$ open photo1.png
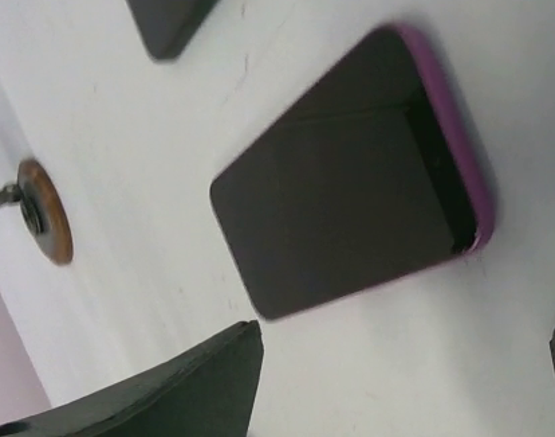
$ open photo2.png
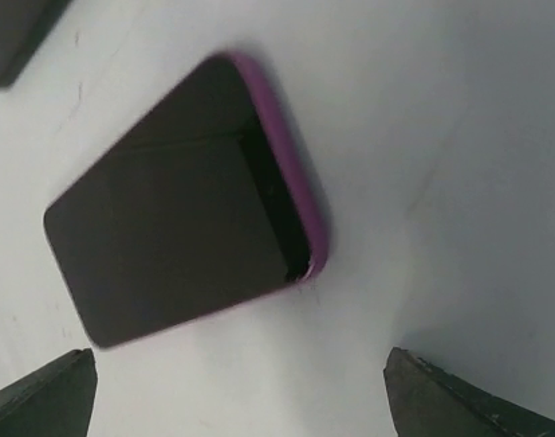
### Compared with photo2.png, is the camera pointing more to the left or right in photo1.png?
Left.

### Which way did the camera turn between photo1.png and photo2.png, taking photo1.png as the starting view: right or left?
Right.

